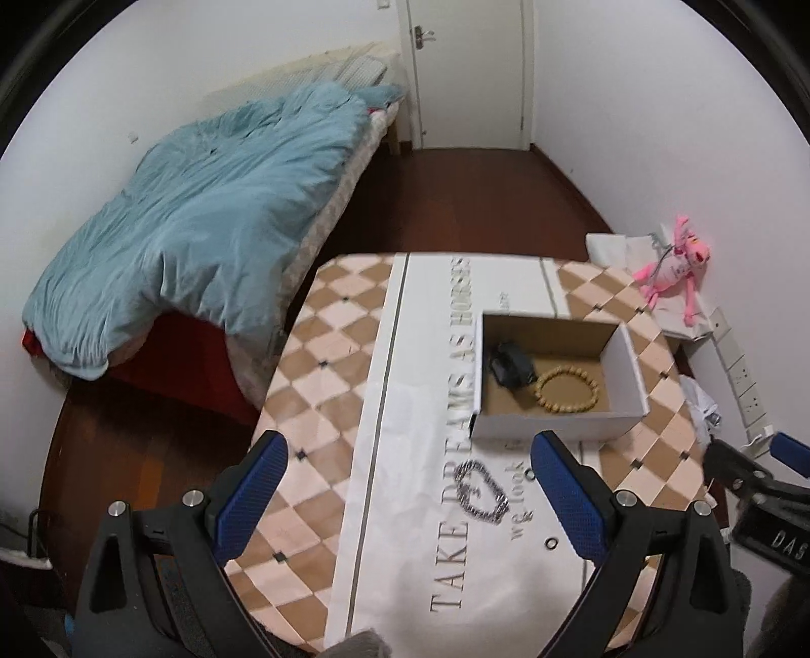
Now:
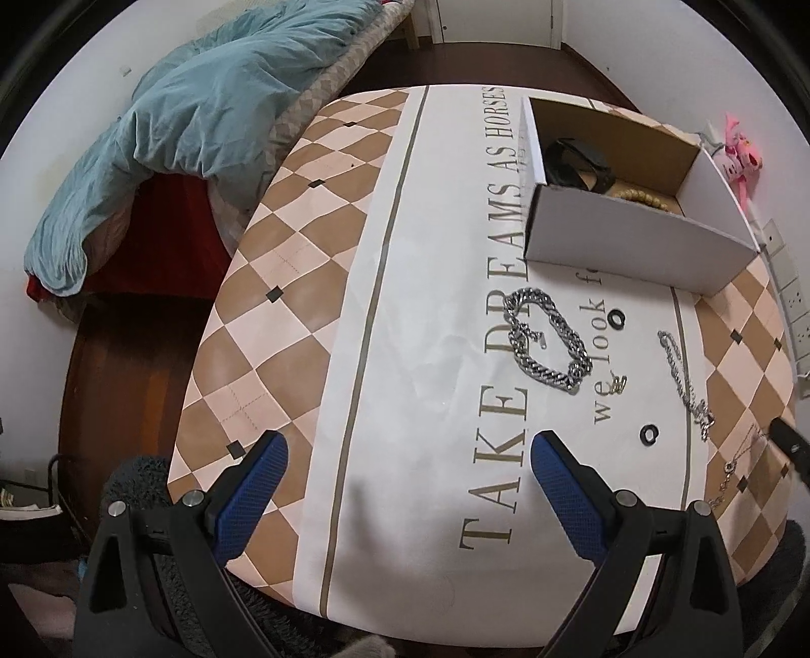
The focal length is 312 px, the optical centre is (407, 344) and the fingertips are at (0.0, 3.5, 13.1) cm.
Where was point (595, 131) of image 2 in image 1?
[530, 331]
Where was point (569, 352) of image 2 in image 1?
[495, 499]
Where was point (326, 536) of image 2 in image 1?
[347, 608]
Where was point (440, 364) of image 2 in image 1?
[414, 510]
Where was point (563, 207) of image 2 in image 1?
[491, 422]
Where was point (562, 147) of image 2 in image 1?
[503, 352]
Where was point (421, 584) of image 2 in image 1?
[408, 635]
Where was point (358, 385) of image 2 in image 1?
[364, 522]
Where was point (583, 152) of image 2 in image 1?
[516, 361]
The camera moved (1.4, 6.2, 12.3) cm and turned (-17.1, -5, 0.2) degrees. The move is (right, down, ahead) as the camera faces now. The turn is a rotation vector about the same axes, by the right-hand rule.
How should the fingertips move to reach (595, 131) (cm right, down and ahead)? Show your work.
In image 1: (530, 331)
Lens distortion: too large to triangulate
Depth ≈ 17.5 cm
Right of the camera ≈ 15.4 cm
Down from the camera ≈ -17.4 cm
Offset = (right, down, depth) - fingertips = (15.4, -17.4, 17.5) - (0.0, 3.5, 13.1) = (15.4, -20.9, 4.4) cm
Is that point where the fingertips would close? no
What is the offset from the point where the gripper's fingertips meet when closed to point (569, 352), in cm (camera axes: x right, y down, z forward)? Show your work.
In image 1: (495, 499)
Lens distortion: large, but it has little effect on this depth
Without the rotation = (495, 499) rotated by (17.1, 5, -0.2) degrees = (516, 397)
Disparity in x = 516 - 569 = -53 px
Pixels from centre = 516 - 407 = 109 px
Depth = (focal length * move right - pixels from centre * move ahead) / disparity = (312 * 1.4 - 109 * 12.3) / (-53) = (436.8 - 1340.7) / (-53) = -903.9 / (-53) = 17.1 cm
Right of the camera ≈ 9.9 cm
Down from the camera ≈ 0.5 cm
Offset = (right, down, depth) - fingertips = (9.9, 0.5, 17.1) - (0.0, 3.5, 13.1) = (9.9, -3.0, 4.0) cm
Is that point where the fingertips would close? no
